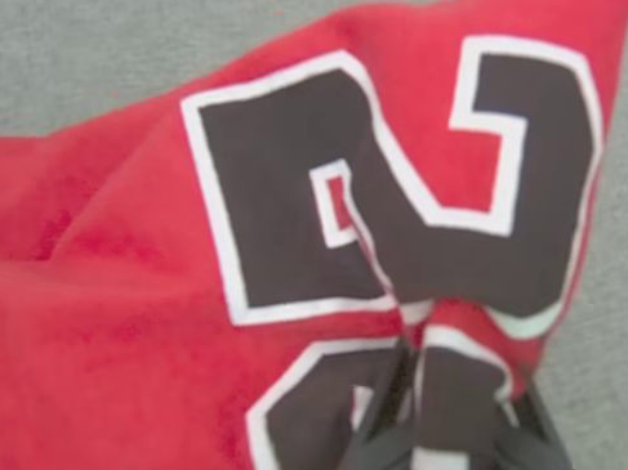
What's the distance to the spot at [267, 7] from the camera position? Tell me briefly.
Depth: 23.0 cm.
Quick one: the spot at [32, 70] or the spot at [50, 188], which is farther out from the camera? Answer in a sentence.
I think the spot at [32, 70].
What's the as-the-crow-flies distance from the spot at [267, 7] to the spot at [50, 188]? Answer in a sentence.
The distance is about 11.3 cm.
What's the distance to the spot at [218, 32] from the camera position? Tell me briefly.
Looks like 22.2 cm.
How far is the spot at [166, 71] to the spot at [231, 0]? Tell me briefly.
Roughly 3.7 cm in a straight line.
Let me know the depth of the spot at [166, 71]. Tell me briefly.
Depth: 21.3 cm.
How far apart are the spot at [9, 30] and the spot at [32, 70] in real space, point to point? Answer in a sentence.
I'd say 1.8 cm.
